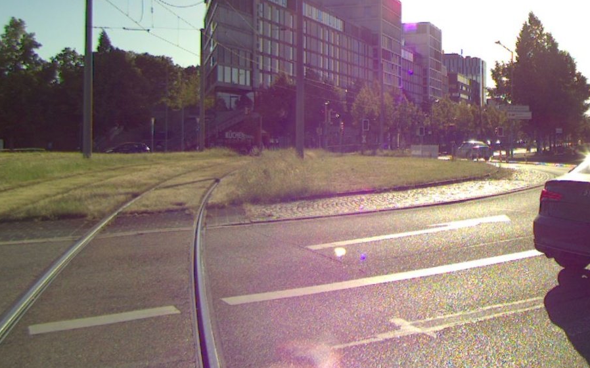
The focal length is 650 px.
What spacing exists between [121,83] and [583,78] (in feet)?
159

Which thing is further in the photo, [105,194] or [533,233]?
[105,194]

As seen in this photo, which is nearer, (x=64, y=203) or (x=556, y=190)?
(x=556, y=190)

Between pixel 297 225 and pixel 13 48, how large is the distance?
212 ft

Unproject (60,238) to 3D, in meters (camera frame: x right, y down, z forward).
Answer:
(-3.14, 0.68, 9.51)

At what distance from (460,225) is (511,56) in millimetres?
60375

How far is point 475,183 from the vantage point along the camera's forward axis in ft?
53.6

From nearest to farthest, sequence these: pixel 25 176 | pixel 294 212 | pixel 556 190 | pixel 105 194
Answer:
pixel 556 190 < pixel 294 212 < pixel 105 194 < pixel 25 176

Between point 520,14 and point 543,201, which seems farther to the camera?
point 520,14

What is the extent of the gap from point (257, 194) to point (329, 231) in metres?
4.02

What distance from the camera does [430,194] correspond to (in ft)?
45.1

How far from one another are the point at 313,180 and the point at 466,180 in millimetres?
4148

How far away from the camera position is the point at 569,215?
5573mm

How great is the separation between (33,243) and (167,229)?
1.70 m

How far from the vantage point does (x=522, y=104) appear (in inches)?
2252

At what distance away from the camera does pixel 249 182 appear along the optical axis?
13.9 metres

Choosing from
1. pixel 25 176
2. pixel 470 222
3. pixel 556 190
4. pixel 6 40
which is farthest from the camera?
pixel 6 40

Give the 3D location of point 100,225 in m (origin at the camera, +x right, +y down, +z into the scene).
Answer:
(-2.88, 0.58, 10.46)

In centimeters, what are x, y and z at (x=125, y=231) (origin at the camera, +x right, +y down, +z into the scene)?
(-238, 62, 987)

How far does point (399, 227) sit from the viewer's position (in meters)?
9.70

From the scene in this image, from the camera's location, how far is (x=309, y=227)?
31.7 feet

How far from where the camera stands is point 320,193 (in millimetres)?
13803

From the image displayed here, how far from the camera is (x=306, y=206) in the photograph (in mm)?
12020
